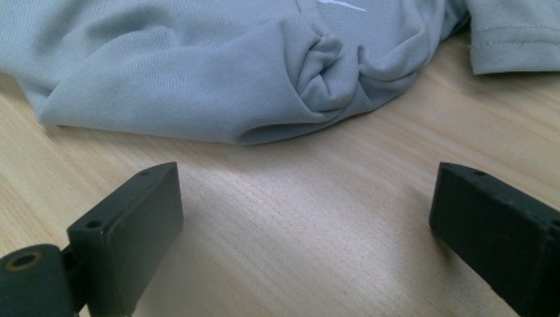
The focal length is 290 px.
greater camera distance (the surface at (291, 226), the surface at (455, 221)): The surface at (291, 226).
greater camera distance (the surface at (485, 27), the surface at (167, 283)): The surface at (485, 27).
camera-to-bunched shirt at (218, 73) distance: 4 inches.
camera range to the surface at (20, 231): 4 inches.
the surface at (272, 219) depth: 4 inches.
